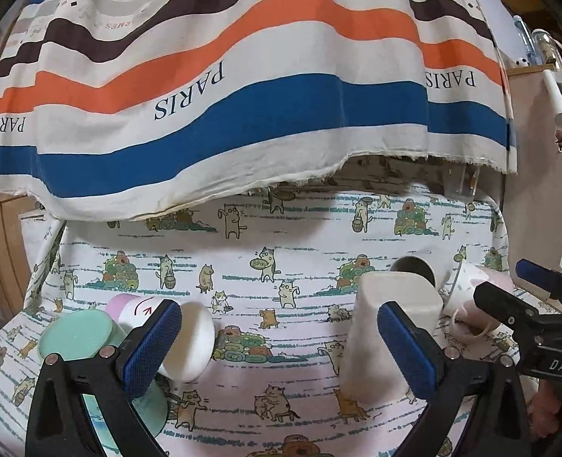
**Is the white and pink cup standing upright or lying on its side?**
It is lying on its side.

**In the actual world, the tall cream cup at x=369, y=341 is how far from the striped cloth at x=241, y=94? No need to be exact.**
25cm

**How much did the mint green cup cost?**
Can't tell from the photo.

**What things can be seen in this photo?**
There is a striped cloth with lettering, a cat-print surface, a mint green cup, a white and pink cup, a tall cream cup-like object, a white mug with a handle, and a black gripper with blue pads.

